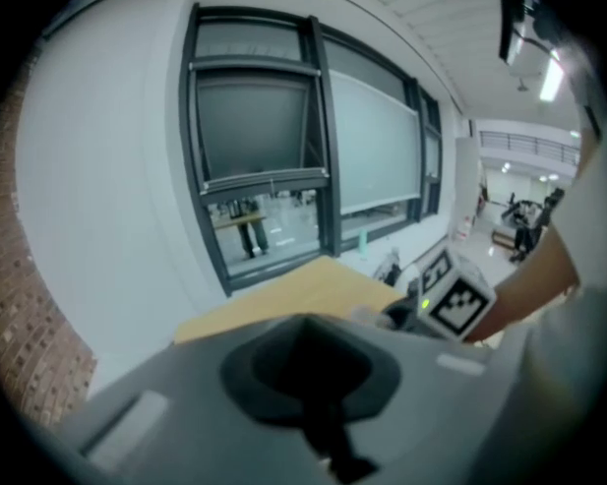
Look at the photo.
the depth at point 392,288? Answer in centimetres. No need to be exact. Depth: 40 cm.
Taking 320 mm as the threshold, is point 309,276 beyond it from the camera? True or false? True.
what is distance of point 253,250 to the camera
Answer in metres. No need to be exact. Approximately 2.01 m.
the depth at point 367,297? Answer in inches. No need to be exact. Point 367,297 sits about 15 in away.
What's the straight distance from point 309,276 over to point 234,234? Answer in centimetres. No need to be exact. I get 226 cm.
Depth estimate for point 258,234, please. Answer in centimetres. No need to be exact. Roughly 205 cm.
